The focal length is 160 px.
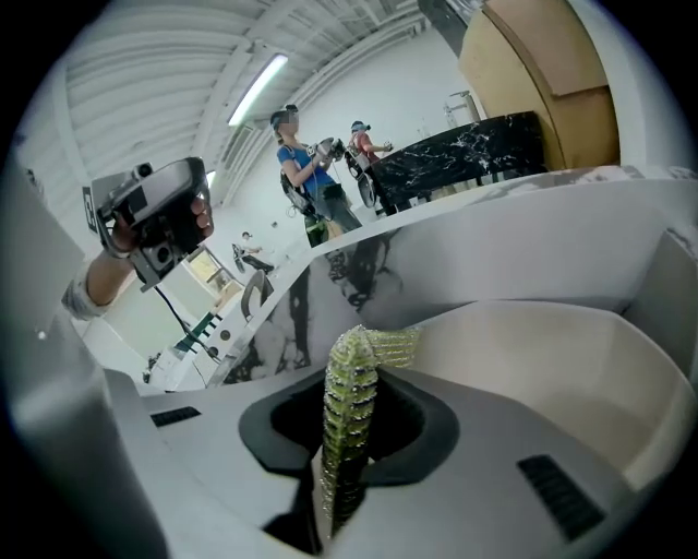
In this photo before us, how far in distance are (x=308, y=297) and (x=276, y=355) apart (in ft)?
0.177

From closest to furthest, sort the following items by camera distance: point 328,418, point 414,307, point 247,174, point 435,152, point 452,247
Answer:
1. point 328,418
2. point 452,247
3. point 414,307
4. point 435,152
5. point 247,174

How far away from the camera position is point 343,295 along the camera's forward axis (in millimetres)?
179

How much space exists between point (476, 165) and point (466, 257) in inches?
18.83

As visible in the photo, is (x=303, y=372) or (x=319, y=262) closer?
(x=303, y=372)

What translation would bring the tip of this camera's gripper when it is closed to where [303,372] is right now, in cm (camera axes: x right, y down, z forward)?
(-3.3, 2.1, 1.8)

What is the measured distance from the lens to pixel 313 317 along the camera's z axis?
0.143 metres

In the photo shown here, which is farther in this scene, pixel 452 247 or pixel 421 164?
pixel 421 164

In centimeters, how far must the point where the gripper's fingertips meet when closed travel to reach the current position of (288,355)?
4.4

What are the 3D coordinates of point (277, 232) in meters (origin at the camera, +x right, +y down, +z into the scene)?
(-1.750, -1.191, 3.590)

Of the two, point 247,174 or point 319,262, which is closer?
point 319,262

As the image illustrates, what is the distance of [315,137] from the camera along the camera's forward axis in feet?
8.607

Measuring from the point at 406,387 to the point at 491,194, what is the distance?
4.68 inches

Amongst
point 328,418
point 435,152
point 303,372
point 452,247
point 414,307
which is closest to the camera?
point 328,418

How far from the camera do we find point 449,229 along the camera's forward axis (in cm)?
9.3

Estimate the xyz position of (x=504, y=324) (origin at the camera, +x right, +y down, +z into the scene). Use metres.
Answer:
(0.126, 0.035, 0.108)

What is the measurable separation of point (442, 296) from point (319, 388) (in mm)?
118

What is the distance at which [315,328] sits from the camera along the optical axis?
0.143 m

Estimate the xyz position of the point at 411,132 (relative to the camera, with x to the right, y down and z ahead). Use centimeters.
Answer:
(95.6, -243.5, 205.8)

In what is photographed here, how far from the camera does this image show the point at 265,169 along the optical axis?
117.79 inches

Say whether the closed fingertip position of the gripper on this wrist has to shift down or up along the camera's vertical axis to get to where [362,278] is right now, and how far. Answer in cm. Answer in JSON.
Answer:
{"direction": "up", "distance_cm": 5.7}

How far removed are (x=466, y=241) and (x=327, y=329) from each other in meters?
0.135

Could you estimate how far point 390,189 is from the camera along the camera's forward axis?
489 mm

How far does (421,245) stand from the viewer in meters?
0.108

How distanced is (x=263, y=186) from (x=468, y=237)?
440.0cm

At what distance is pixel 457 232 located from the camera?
92 millimetres

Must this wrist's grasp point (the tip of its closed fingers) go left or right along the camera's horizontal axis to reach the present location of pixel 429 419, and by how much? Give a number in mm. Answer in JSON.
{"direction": "right", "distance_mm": 37}
